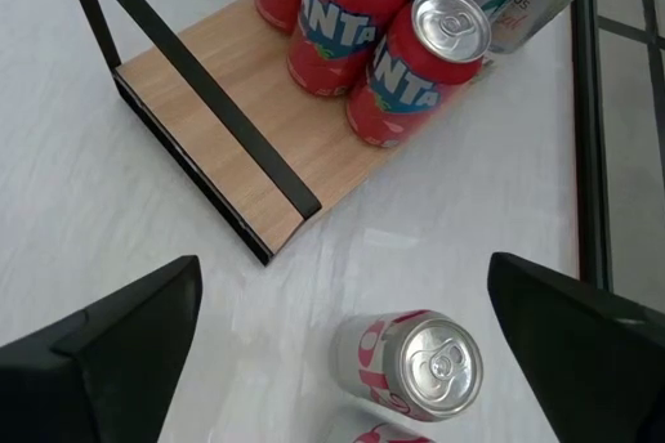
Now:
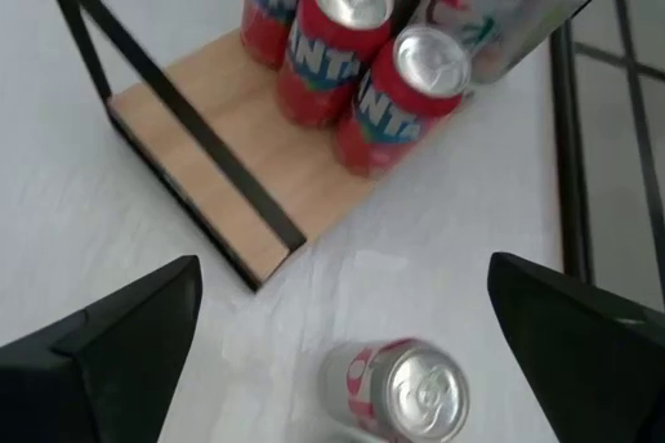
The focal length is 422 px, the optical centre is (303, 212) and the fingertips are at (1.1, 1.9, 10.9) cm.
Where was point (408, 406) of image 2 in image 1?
[422, 376]
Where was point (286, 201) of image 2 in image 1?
[299, 171]
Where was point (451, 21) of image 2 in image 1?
out of view
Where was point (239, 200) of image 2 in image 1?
[251, 169]
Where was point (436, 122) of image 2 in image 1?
[454, 91]
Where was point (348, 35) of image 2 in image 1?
out of view
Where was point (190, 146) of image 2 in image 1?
[201, 115]
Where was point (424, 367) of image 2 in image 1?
[438, 338]
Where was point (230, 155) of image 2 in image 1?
[244, 123]
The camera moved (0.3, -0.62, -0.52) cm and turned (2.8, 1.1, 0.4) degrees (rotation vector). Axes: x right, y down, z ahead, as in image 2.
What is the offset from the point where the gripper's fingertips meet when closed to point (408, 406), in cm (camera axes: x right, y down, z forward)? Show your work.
In image 1: (422, 376)
Lens distortion: small
Without the rotation = (422, 376) rotated by (-2.8, -1.1, -0.4) degrees = (417, 398)
Shift in x = 417 − 408 = 9 px, too small to triangulate
Depth ≈ 24.4 cm
Right of the camera ≈ 6.2 cm
Down from the camera ≈ 11.4 cm
Offset = (right, down, depth) − fingertips = (6.2, 11.4, 24.4) − (1.1, 1.9, 10.9) = (5.1, 9.5, 13.5) cm
Between the fingers? no
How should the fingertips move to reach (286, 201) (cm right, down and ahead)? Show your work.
In image 1: (299, 171)
Lens distortion: small
Without the rotation = (299, 171) rotated by (-2.8, -1.1, -0.4) degrees = (291, 192)
Shift in y = 192 − 201 = -9 px, too small to triangulate
Depth ≈ 34.3 cm
Right of the camera = (x − centre x) × depth / focal length = (286 − 303) × 34.3 / 422 = -1.4 cm
Down from the camera = (y − centre y) × depth / focal length = (201 − 212) × 34.3 / 422 = -0.9 cm
Offset = (right, down, depth) − fingertips = (-1.4, -0.9, 34.3) − (1.1, 1.9, 10.9) = (-2.5, -2.8, 23.4) cm
Between the fingers? no
